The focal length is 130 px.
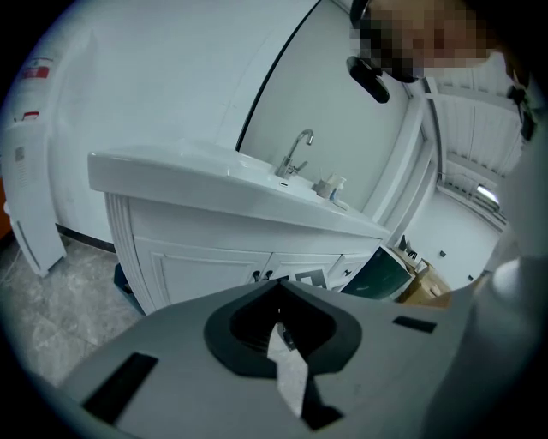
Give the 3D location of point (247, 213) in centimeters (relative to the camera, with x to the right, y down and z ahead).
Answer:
(-4.4, -0.6, 18.5)

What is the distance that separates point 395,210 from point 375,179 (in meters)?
1.134

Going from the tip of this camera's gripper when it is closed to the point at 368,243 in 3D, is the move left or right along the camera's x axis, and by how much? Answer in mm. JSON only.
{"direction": "right", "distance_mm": 396}

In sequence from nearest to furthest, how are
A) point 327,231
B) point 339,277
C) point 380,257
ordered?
1. point 327,231
2. point 339,277
3. point 380,257

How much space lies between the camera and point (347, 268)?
520mm

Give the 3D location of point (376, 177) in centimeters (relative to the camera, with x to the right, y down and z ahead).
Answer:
(115.4, -48.2, 125.7)

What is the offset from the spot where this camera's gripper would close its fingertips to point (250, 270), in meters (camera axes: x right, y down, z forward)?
(-0.074, 0.076, 0.194)

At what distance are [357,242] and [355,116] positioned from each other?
1.052 meters

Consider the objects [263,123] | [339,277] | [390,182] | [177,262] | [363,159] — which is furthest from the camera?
[390,182]

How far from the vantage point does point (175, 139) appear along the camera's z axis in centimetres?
43.2

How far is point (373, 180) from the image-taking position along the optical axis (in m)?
1.268

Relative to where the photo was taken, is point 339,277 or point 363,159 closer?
point 339,277

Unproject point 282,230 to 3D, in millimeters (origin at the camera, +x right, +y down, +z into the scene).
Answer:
(12, 25, 268)

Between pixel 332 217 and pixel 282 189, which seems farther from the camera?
pixel 282 189

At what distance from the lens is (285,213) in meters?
0.214

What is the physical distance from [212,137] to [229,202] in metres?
0.524

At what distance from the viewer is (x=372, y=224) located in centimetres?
41.7

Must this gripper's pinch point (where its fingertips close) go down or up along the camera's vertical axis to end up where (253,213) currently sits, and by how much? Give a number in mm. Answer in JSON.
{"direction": "up", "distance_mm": 60}

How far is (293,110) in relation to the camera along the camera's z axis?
0.658 meters

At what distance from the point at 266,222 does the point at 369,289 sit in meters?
1.166

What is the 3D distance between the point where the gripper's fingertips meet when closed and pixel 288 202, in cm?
12.4

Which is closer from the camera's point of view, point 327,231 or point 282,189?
point 327,231

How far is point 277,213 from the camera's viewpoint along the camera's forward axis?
0.207m

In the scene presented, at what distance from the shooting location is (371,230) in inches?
16.41

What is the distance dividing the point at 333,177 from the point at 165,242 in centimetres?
87.2

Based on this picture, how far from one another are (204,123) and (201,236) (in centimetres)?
53.9

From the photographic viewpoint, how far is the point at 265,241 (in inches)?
10.55
